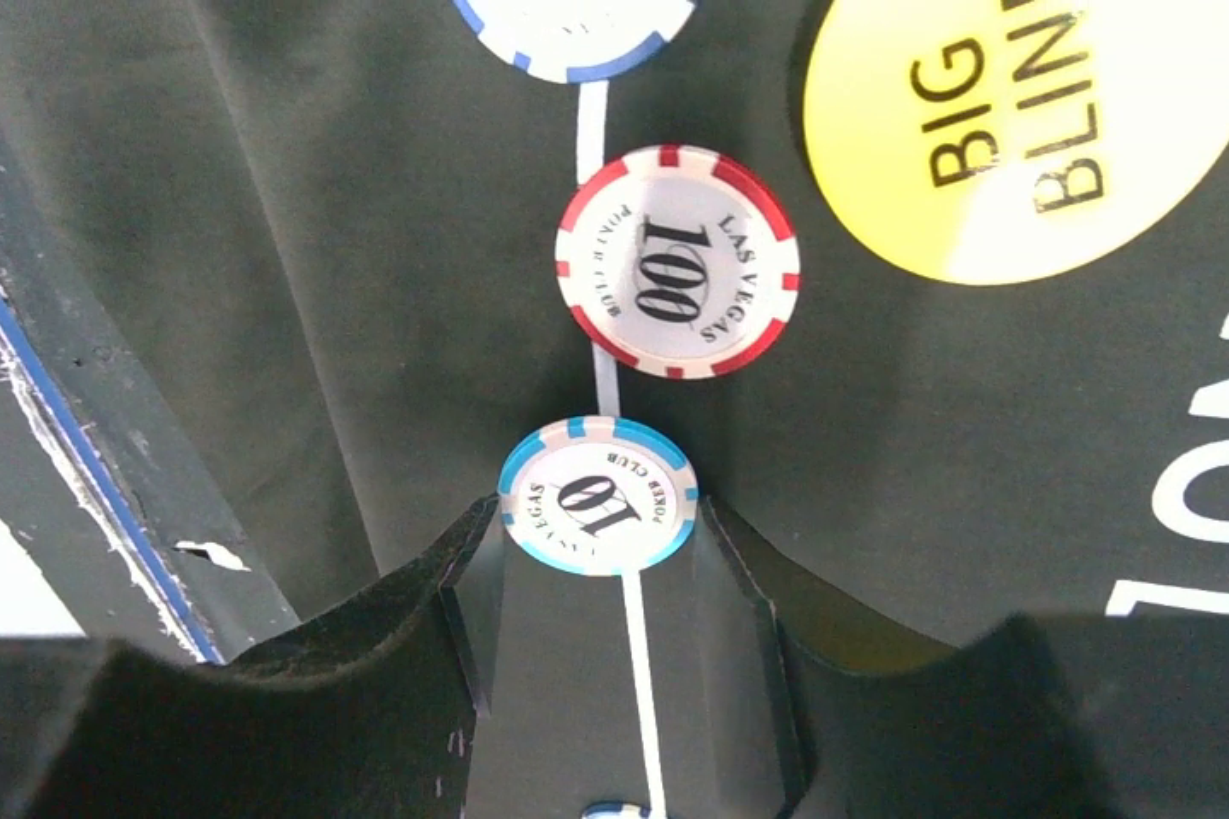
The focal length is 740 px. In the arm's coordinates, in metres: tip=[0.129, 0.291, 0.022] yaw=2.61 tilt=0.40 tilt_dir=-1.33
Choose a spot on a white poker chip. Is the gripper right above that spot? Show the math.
White poker chip: pixel (598, 478)
Spot straight below the gripper: (603, 511)
Gap right in the picture ≈ 0.000 m
Gap up in the picture ≈ 0.009 m
Picture right, in the arm's axes = (cos(yaw), sin(yaw)) = (cos(2.61), sin(2.61)) = (-0.862, 0.507)
Picture up, in the arm's axes = (-sin(yaw), cos(yaw)) = (-0.507, -0.862)
Move = gap right · picture right + gap up · picture up = 0.000 · (-0.862, 0.507) + 0.009 · (-0.507, -0.862) = (-0.005, -0.008) m
New position = tip + move = (0.129, 0.291) + (-0.005, -0.008) = (0.124, 0.283) m
Length of the move = √((-0.005)² + (-0.008)²) = 0.009 m
Lined up (within 0.02 m)? 0.009 < 0.02, so yes
